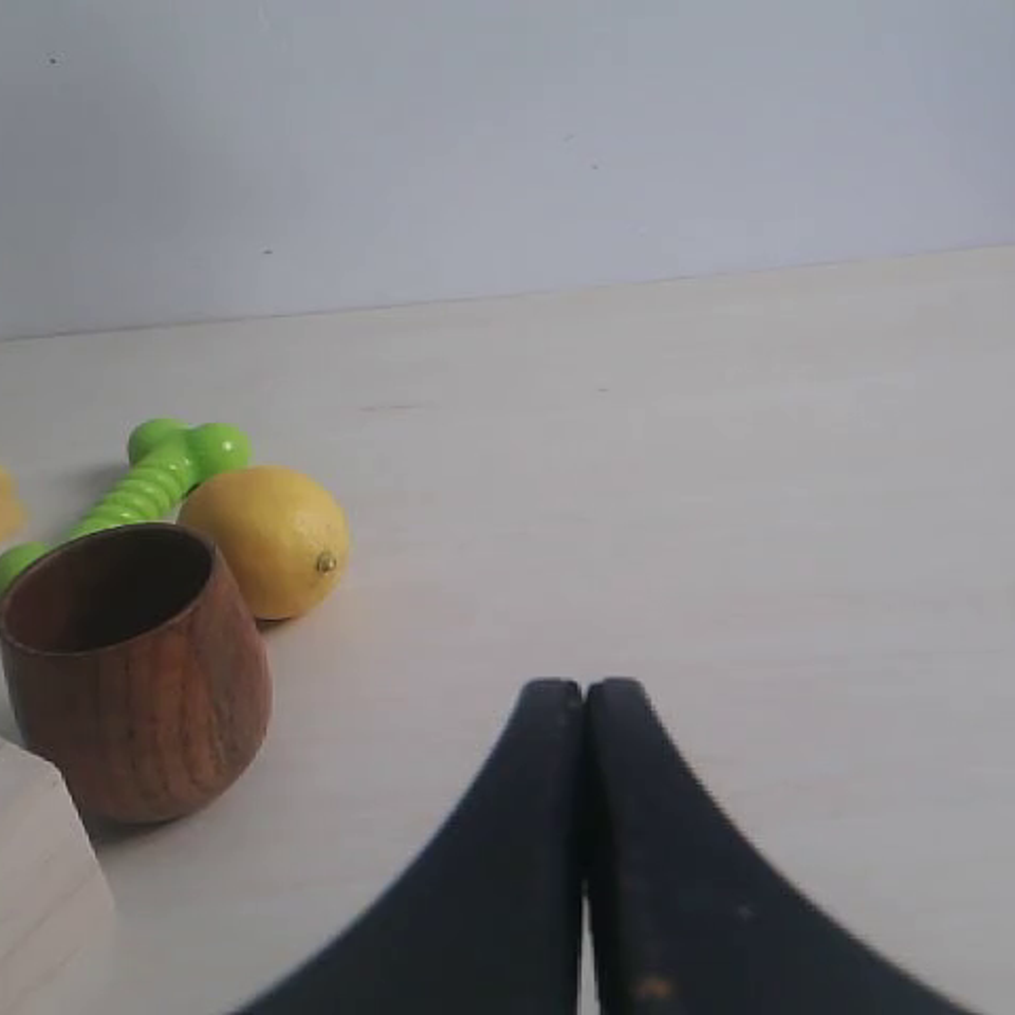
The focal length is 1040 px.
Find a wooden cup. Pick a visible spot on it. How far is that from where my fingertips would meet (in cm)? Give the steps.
Where the fingertips would meet: at (588, 757), depth ≈ 12.0 cm
Wooden cup: at (127, 665), depth ≈ 29.0 cm
Forward = object depth - fingertip depth = 29.0 - 12.0 = 17.0 cm
Right of the fingertips ≈ -12.5 cm
Down from the fingertips ≈ 2.2 cm
Distance = sqrt(forward^2 + right^2 + down^2) = sqrt(17.0^2 + (-12.5)^2 + 2.2^2) = 21.2 cm
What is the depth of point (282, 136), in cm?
61.9
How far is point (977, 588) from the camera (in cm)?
40.6
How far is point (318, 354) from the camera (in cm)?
62.5
